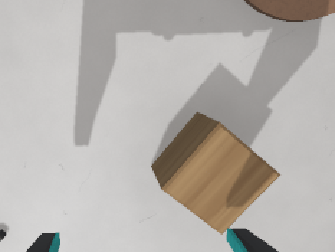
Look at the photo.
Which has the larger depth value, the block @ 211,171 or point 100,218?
point 100,218
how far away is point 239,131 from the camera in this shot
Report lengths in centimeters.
18.9 cm
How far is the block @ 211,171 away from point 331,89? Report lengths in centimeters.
9.3 cm
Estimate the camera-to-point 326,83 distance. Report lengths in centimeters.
19.4 cm
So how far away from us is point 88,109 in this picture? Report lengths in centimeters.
17.0 cm
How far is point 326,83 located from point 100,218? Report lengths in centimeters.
15.0 cm
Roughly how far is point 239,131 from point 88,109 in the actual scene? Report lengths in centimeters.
8.7 cm
